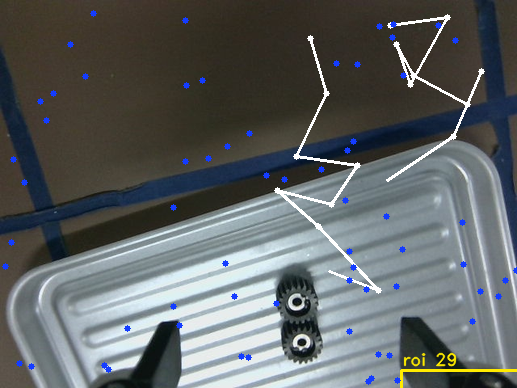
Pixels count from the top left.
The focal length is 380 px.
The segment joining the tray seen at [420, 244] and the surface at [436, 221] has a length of 1.4 cm.
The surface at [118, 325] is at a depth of 20.5 cm.
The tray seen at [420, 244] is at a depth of 20.2 cm.
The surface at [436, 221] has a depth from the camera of 20.0 cm.
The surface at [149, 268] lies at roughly 20.1 cm from the camera.
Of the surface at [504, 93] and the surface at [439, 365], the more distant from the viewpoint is the surface at [504, 93].
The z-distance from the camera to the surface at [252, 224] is 19.8 cm.
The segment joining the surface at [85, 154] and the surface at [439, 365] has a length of 17.9 cm.
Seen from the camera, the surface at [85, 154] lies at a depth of 19.2 cm.
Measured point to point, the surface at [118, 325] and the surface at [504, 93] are 23.8 cm apart.
